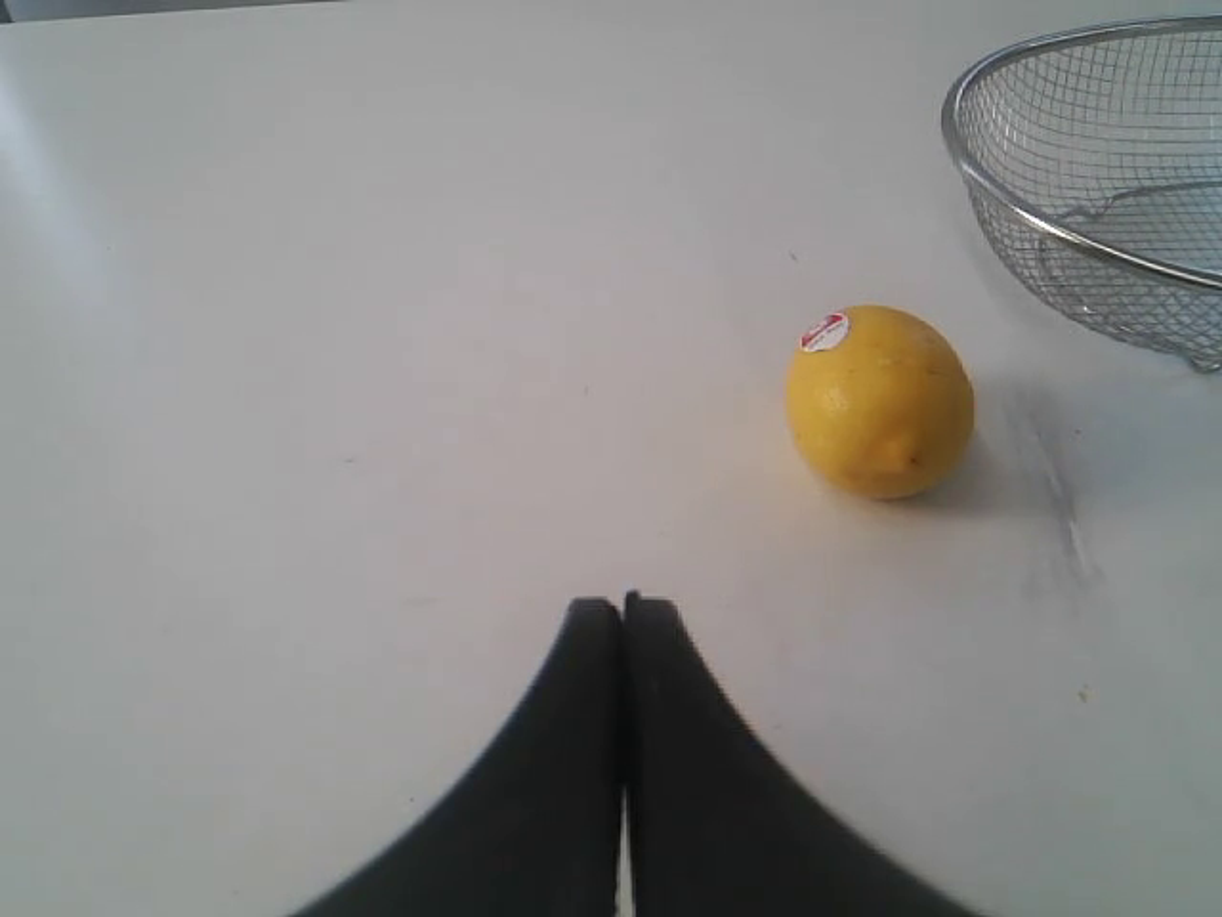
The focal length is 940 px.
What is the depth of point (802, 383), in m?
0.29
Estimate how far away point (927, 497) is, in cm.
30.0
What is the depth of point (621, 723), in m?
0.09
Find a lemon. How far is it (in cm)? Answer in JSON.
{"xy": [881, 402], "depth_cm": 26.5}
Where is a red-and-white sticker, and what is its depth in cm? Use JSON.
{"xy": [829, 333], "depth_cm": 28.6}
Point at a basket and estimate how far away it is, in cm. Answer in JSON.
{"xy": [1083, 134], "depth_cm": 42.3}
